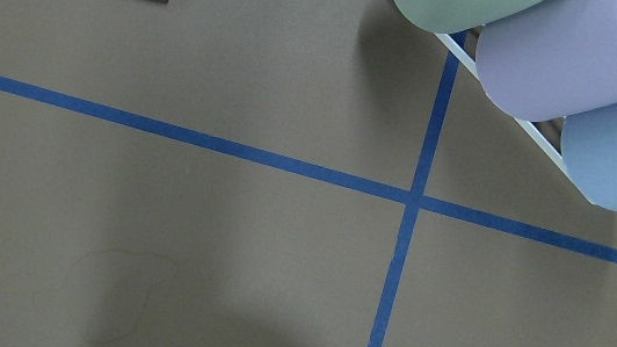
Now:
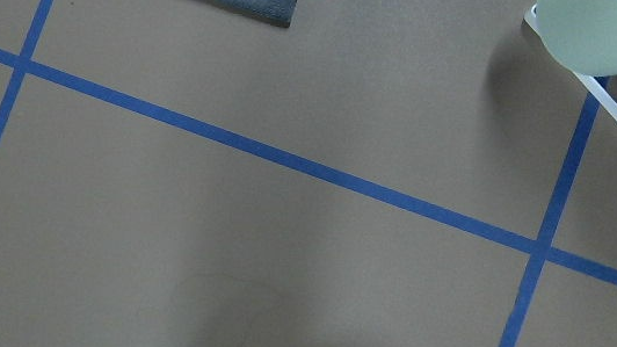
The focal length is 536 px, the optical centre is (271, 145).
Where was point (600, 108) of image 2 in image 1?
[459, 64]
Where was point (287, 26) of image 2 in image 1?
[165, 1]
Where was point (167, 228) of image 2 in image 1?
[59, 209]
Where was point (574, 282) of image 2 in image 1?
[445, 226]
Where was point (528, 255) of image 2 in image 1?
[404, 205]
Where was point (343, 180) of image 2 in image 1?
[231, 148]
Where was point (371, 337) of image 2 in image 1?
[266, 295]
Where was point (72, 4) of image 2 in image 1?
out of view
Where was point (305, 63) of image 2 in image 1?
[186, 37]
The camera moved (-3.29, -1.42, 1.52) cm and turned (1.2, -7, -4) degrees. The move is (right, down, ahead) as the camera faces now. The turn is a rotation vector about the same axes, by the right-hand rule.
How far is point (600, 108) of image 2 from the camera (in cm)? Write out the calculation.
Match in image 1: (459, 64)
Lens distortion: small
Corrected for the turn = (459, 64) rotated by (-1.2, 7, 4) degrees = (541, 88)
Disparity in x = 541 - 600 = -59 px
Pixels from centre = 541 - 271 = 270 px
Depth = (focal length * move right - pixels from centre * move ahead) / disparity = (536 * (-3.29) - 270 * 1.52) / (-59) = (-1763.44 - 410.4) / (-59) = -2173.84 / (-59) = 36.8 cm
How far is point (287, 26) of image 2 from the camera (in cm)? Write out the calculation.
Match in image 1: (165, 1)
Lens distortion: small
Corrected for the turn = (165, 1) rotated by (-1.2, 7, 4) degrees = (242, 10)
Disparity in x = 242 - 287 = -45 px
Pixels from centre = 242 - 271 = -29 px
Depth = (focal length * move right - pixels from centre * move ahead) / disparity = (536 * (-3.29) - (-29) * 1.52) / (-45) = (-1763.44 - (-44.08)) / (-45) = -1719.36 / (-45) = 38.2 cm
